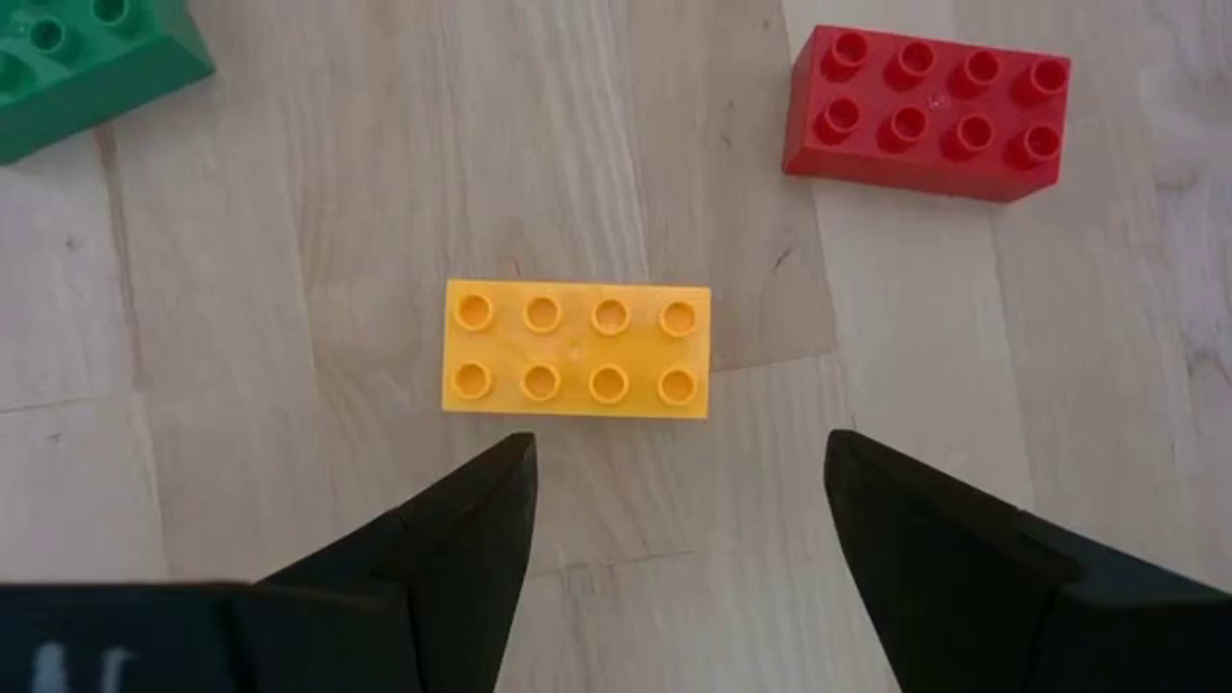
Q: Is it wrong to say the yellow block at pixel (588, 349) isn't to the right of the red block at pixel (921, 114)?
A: no
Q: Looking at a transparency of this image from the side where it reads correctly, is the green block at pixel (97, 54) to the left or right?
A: left
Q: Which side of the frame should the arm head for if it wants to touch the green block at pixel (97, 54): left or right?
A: left
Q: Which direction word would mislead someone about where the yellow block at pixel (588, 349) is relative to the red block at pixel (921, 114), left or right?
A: right
